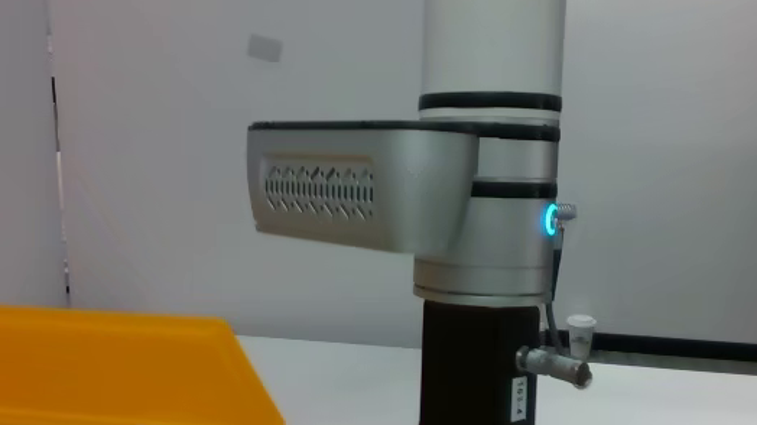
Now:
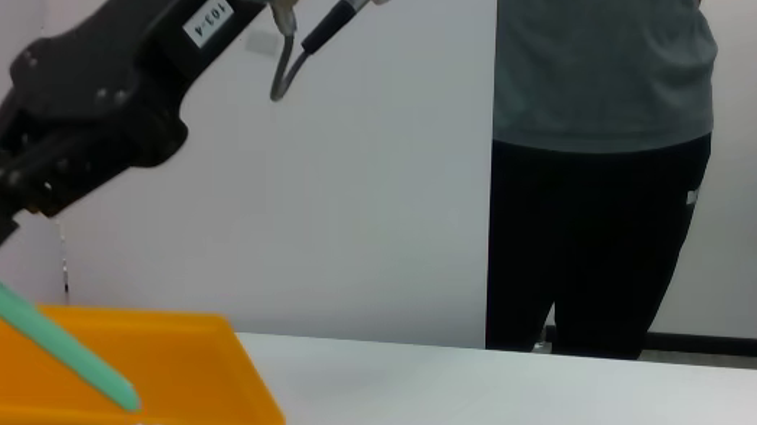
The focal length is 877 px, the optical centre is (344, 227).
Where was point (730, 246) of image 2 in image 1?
[730, 250]
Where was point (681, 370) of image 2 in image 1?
[679, 376]
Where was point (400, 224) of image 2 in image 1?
hidden
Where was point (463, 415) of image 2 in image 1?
hidden
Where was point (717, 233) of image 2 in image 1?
[717, 237]
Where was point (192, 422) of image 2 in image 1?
out of view
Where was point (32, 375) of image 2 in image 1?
[34, 377]
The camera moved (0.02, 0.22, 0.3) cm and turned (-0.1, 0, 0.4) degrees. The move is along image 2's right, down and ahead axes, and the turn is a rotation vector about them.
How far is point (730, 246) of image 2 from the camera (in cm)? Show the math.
Same point in image 1: (730, 250)
Lens distortion: small
Without the rotation = (730, 250) rotated by (0.1, 0, -0.4) degrees = (730, 246)
Disparity in x = 730 - 730 = 0 px, too small to triangulate
Depth by eye ≈ 252.4 cm
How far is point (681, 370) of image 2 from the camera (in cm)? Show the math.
Same point in image 1: (679, 376)
Lens distortion: small
Without the rotation = (679, 376) rotated by (0.1, 0, -0.4) degrees = (680, 372)
Disparity in y = 372 - 370 = 2 px, too small to triangulate
Depth by eye ≈ 71.0 cm
